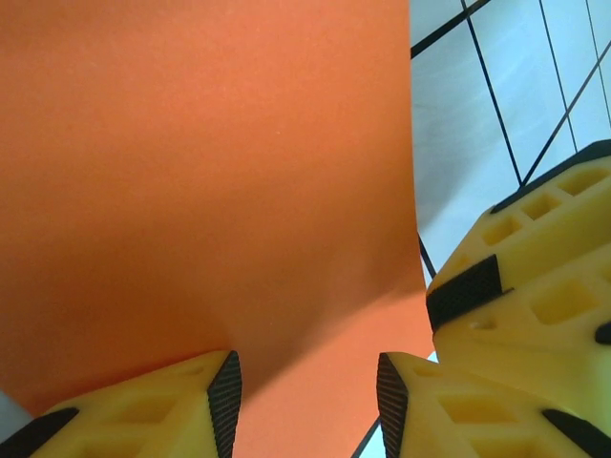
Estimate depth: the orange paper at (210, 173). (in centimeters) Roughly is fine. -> 10
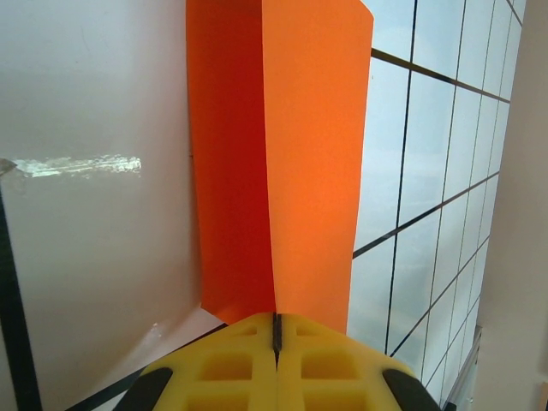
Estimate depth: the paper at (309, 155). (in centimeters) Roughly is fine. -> 11
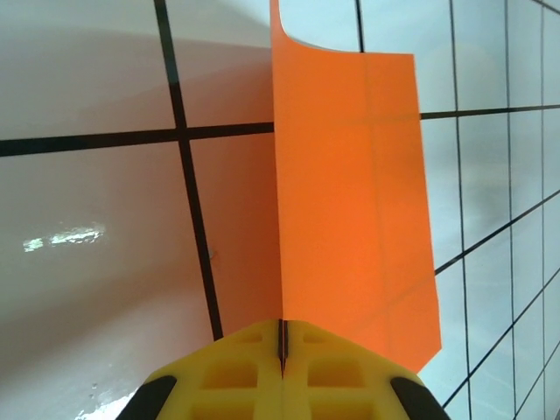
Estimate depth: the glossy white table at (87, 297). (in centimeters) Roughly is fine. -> 10
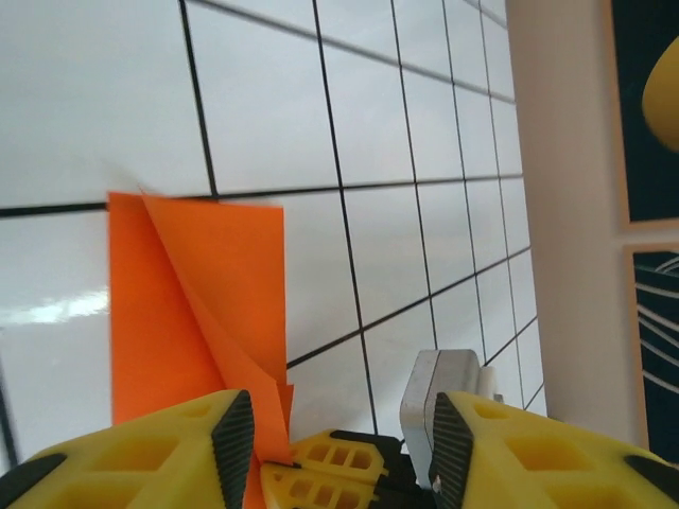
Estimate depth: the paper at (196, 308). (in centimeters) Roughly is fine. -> 20
